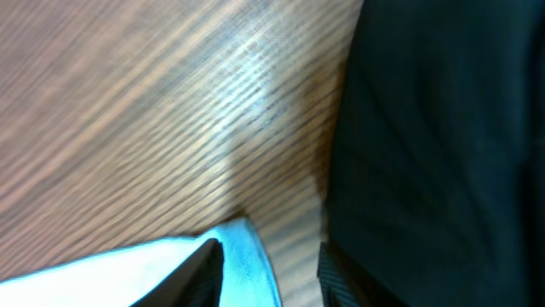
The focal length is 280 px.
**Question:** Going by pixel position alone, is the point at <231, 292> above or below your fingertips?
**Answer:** Below

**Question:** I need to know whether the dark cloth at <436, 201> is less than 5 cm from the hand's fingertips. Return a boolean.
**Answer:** False

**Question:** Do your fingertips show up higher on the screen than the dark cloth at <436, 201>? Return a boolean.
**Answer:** False

